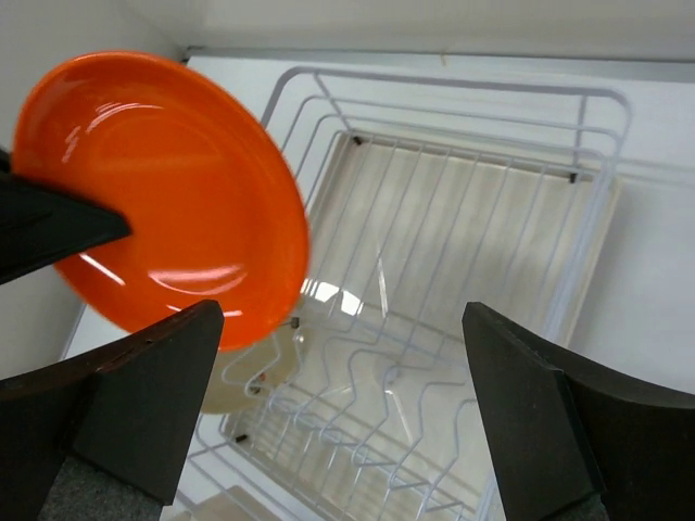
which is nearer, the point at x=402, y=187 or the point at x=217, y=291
the point at x=217, y=291
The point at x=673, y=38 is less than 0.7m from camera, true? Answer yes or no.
yes
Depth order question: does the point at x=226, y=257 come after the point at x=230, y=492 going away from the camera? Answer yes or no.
no
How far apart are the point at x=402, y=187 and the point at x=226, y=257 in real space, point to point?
0.278m
